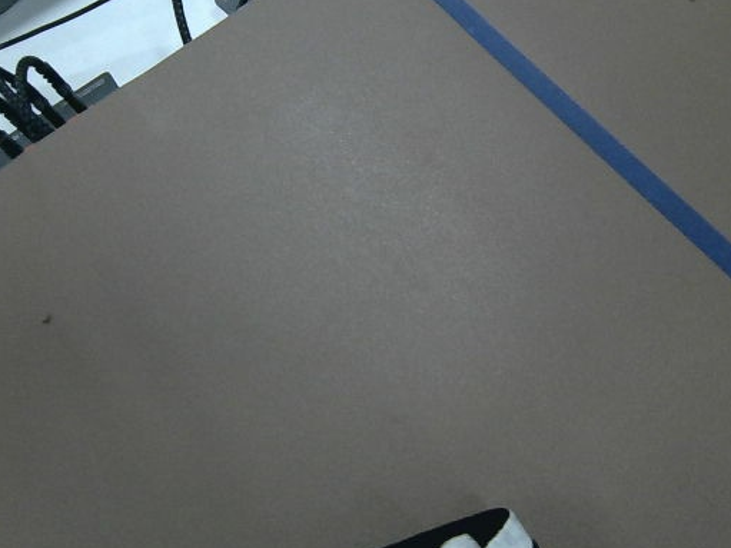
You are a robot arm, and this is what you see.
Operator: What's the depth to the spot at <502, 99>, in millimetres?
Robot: 274 millimetres.
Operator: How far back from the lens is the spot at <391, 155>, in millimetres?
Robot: 273 millimetres.
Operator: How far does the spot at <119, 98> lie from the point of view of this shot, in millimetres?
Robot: 309 millimetres.
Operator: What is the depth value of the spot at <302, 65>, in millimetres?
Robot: 299 millimetres.
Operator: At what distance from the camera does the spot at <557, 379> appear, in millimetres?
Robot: 227 millimetres.
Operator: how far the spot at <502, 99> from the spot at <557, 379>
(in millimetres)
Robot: 120 millimetres.
